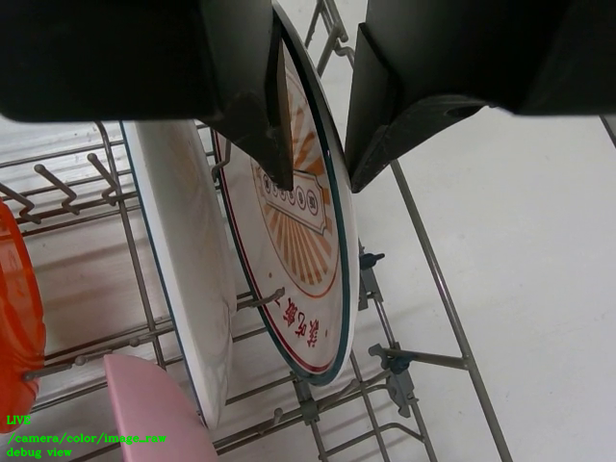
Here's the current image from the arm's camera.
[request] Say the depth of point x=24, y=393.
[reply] Roughly 182 mm
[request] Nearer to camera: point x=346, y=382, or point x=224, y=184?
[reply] Point x=224, y=184
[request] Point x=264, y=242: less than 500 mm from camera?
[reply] Yes
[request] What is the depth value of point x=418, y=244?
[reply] Roughly 358 mm
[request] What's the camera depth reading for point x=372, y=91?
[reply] Roughly 89 mm
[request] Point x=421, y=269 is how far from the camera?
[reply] Roughly 354 mm
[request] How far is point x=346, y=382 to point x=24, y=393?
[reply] Roughly 220 mm
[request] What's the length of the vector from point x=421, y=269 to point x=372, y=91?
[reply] Roughly 290 mm
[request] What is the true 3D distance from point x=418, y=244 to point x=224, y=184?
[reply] Roughly 196 mm
